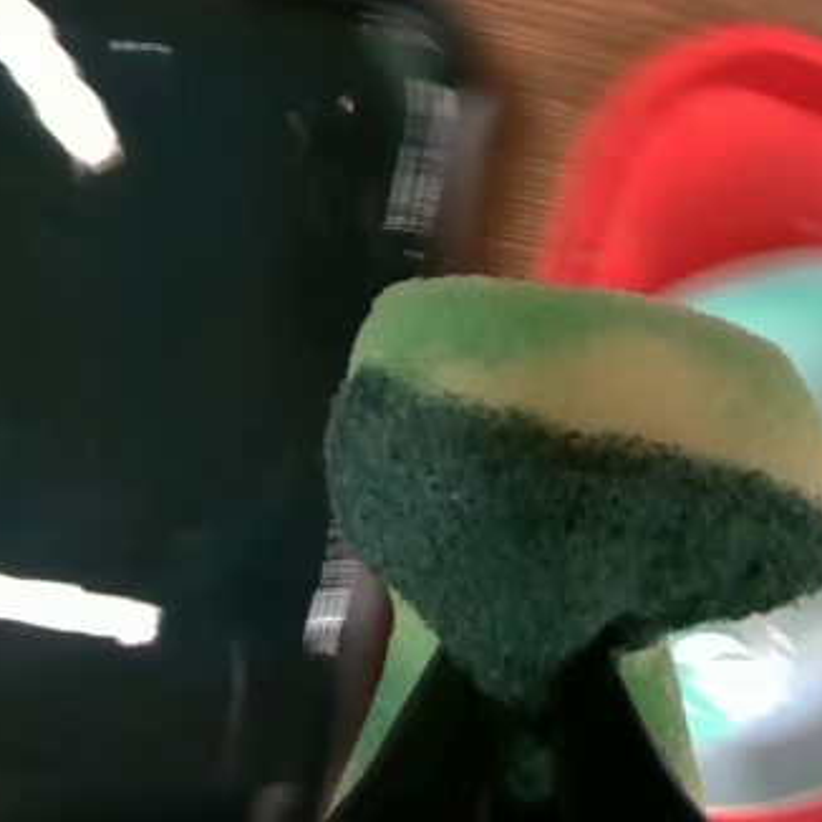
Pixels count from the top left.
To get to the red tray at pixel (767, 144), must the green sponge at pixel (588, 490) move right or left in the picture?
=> right
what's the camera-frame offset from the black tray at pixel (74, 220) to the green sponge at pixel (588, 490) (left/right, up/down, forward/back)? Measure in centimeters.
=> right by 11.9cm / down by 4.8cm / back by 12.9cm
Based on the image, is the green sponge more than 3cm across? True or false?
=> true
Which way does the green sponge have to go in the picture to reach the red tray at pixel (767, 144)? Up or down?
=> up
